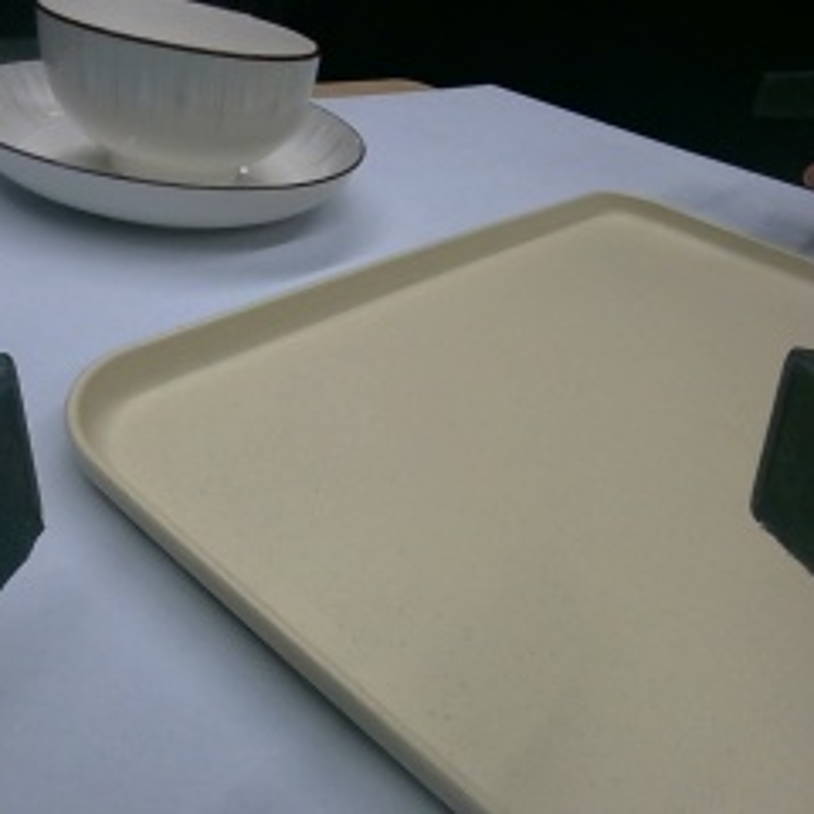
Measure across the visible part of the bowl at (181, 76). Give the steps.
Real size ≈ 10.0 cm
Edges: (52, 91), (310, 91)
Size in pixels = 310 - 52 = 258 px
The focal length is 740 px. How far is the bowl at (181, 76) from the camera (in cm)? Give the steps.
Distance = focal length * real size / size in pixels = 740 * 10.0 / 258 = 28.7 cm
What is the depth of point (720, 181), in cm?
55.6
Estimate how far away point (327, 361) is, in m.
0.236
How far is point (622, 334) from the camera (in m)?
0.296
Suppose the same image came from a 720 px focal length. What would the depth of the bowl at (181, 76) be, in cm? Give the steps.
Distance = focal length * real size / size in pixels = 720 * 10.0 / 258 = 27.9 cm
